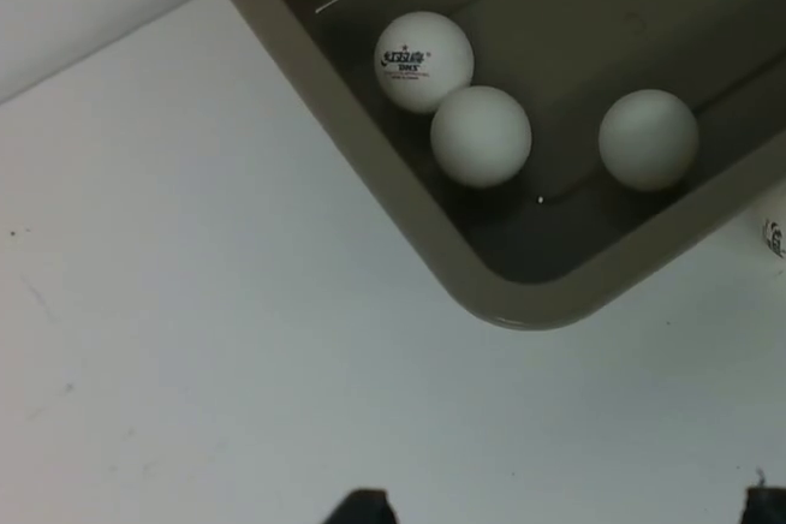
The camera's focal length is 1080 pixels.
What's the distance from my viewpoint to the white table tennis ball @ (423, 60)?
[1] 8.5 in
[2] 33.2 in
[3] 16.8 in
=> 3
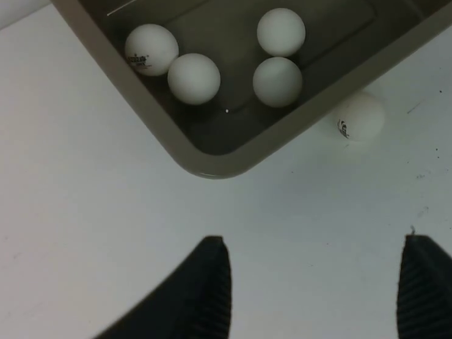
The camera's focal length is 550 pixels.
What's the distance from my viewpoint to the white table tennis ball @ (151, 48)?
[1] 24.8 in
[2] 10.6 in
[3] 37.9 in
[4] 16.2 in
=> 4
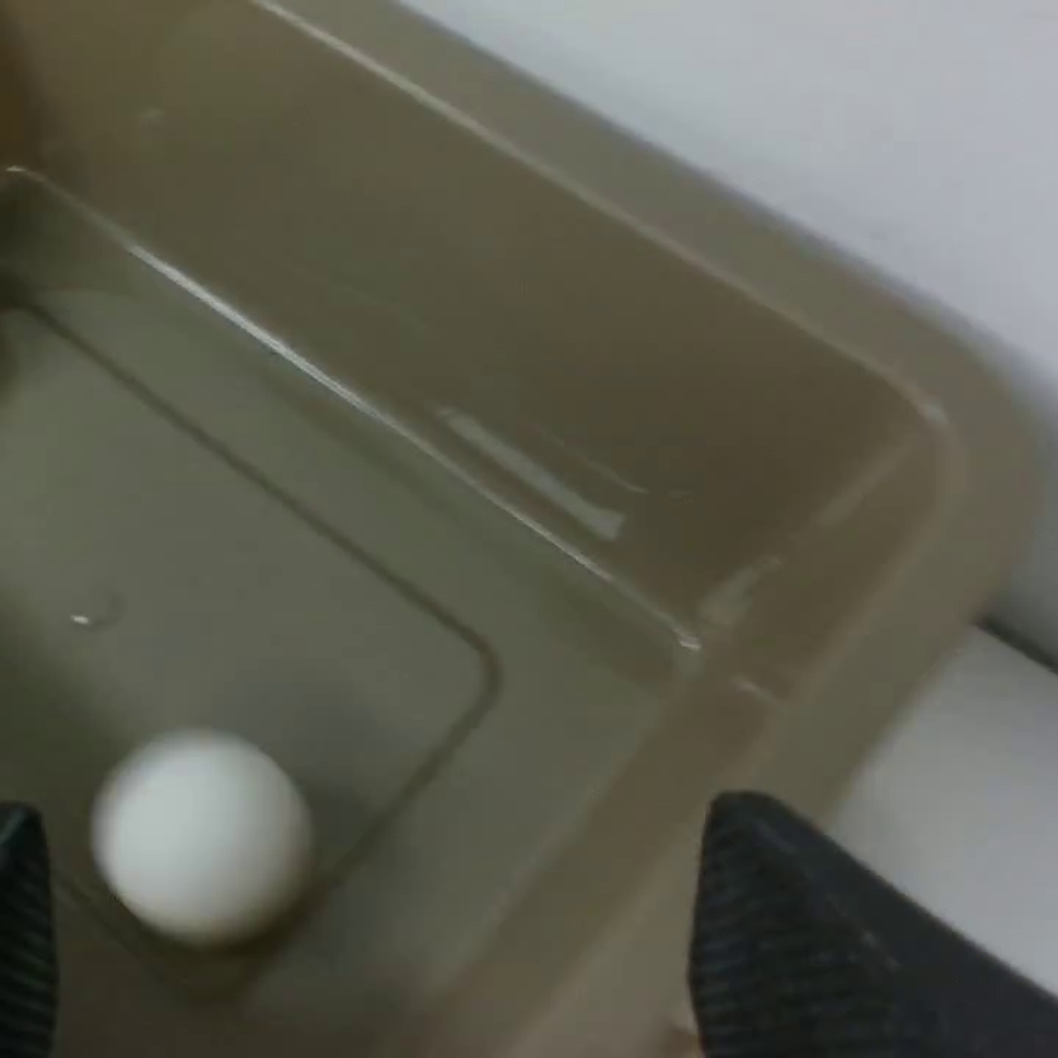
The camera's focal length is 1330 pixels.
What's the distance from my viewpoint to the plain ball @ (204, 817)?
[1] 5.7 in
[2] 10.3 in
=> 2
